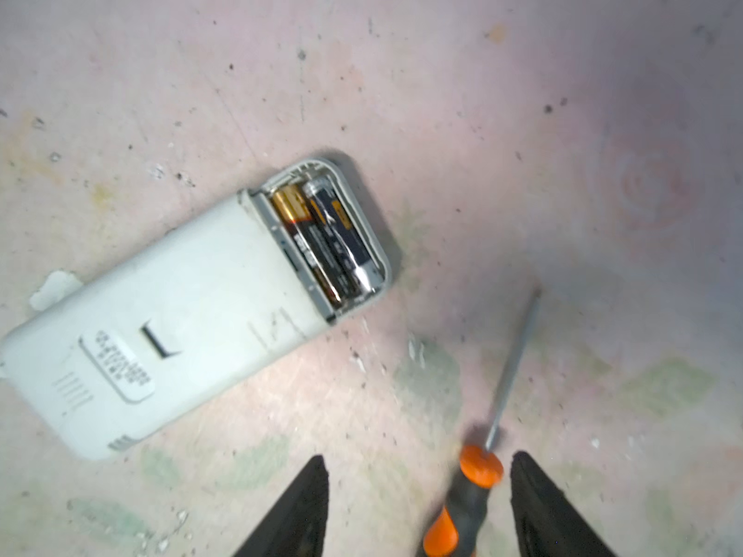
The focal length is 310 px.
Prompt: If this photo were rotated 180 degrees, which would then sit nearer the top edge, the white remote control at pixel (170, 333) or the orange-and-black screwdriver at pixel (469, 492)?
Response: The orange-and-black screwdriver.

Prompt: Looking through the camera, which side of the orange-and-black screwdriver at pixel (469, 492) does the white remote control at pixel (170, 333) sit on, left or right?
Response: Left.

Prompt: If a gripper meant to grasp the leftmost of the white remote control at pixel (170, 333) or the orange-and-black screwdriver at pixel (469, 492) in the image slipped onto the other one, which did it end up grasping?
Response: The orange-and-black screwdriver.

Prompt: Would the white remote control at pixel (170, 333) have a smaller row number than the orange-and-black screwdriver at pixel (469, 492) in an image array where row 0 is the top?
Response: Yes.

